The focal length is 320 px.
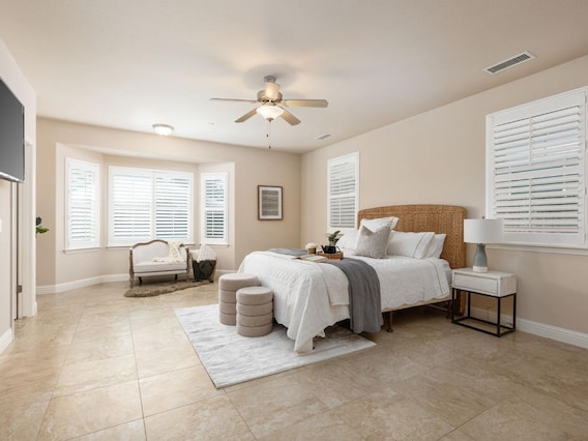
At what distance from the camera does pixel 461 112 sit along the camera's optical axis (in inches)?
163

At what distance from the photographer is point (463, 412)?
2033 millimetres

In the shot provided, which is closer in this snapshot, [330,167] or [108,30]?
[108,30]

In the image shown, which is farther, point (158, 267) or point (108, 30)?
point (158, 267)

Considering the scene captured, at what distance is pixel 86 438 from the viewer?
1.82 meters

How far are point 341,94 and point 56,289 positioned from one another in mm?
5465

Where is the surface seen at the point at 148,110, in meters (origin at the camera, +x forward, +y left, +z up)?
(4.64, 2.11, 1.60)

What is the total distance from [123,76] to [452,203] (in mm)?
4335

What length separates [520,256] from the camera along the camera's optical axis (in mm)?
3546

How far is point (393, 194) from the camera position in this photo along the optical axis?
16.9 feet

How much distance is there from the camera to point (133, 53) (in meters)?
3.08

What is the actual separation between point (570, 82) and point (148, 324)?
5.28 metres

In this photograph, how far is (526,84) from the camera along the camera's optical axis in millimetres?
3481

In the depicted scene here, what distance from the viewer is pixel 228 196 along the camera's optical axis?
22.8 feet

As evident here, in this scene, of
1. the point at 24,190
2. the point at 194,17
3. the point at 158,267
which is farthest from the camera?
the point at 158,267

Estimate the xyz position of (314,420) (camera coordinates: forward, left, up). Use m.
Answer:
(1.97, -0.13, -1.25)

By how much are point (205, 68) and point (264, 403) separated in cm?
318

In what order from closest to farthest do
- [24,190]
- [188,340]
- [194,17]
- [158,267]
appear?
[194,17] < [188,340] < [24,190] < [158,267]

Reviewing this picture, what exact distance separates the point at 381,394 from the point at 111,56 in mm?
3856

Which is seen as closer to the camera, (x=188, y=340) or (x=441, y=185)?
(x=188, y=340)

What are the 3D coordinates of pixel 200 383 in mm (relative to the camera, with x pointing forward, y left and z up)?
(2435, 716, -1248)

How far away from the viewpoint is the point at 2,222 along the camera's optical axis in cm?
307

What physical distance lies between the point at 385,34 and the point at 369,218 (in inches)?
127
